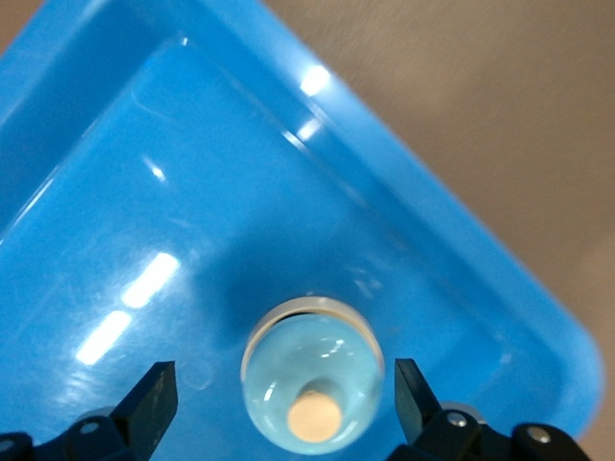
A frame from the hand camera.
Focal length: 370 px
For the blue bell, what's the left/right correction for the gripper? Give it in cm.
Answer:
1.2 centimetres right.
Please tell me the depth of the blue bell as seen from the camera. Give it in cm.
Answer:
14.8 centimetres.
